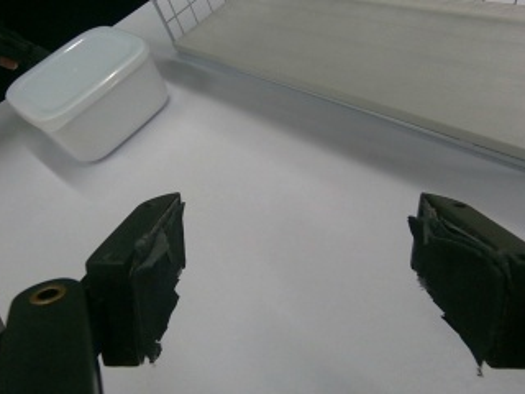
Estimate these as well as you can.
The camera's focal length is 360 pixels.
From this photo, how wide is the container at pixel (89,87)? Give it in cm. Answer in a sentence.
To grasp the container at pixel (89,87), the gripper must open about 11.5 cm.

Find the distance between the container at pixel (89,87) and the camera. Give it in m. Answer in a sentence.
Measured from the camera, the container at pixel (89,87) is 0.302 m away.

